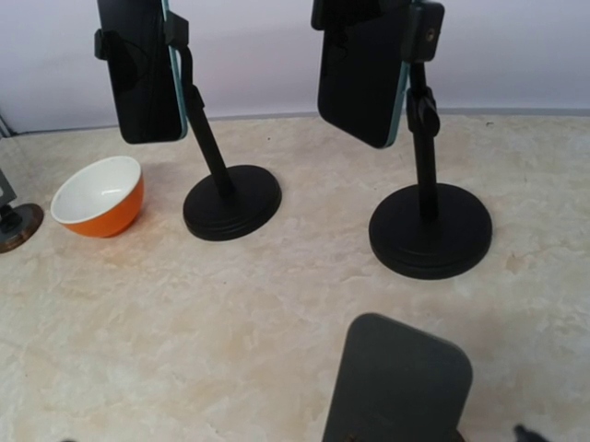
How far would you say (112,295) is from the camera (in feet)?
1.53

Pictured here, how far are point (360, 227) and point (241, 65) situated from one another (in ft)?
1.06

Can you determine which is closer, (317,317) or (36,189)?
(317,317)

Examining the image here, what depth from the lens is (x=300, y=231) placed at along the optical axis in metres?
0.47

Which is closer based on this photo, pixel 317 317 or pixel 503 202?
pixel 317 317

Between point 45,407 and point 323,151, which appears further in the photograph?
point 323,151

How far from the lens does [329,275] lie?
420 mm

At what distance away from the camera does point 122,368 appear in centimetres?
39.6

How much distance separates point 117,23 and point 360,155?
30.1cm

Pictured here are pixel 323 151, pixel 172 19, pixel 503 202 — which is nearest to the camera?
pixel 172 19

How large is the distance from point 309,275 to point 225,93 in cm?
37.1

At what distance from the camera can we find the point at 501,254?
391 mm

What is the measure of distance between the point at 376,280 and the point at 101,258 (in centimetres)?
31.0

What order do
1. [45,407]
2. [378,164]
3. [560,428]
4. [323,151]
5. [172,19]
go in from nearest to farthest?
[560,428]
[172,19]
[45,407]
[378,164]
[323,151]

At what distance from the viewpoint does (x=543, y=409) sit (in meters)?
0.29

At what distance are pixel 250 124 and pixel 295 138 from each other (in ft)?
0.29

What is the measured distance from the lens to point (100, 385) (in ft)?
1.27

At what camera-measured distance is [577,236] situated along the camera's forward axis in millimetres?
383

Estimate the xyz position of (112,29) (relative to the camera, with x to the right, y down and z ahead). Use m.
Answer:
(-0.151, -0.163, 0.368)

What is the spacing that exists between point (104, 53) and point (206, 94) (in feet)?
1.06

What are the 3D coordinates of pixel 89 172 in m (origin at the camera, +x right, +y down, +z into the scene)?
(-0.251, -0.061, 0.560)

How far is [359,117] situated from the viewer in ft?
1.02

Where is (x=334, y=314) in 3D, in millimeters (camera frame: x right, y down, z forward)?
(37, 78, 389)
